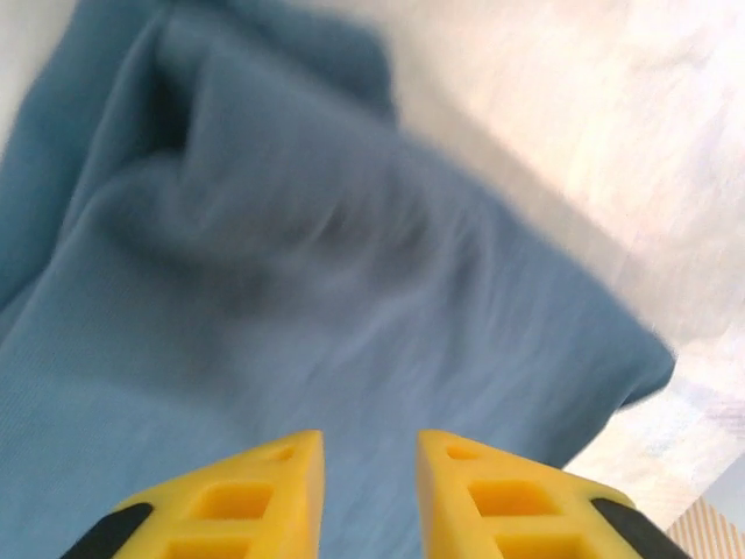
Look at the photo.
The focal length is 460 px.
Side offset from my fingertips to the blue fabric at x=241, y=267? Maybe 3.4 centimetres to the left.
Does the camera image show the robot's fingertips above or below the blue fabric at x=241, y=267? The robot's fingertips appear below the blue fabric at x=241, y=267 in the camera image.
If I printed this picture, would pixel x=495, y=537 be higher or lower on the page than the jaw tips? In the picture, pixel x=495, y=537 appears lower than the jaw tips.
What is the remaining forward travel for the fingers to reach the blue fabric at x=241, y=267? Something like 4.4 centimetres.
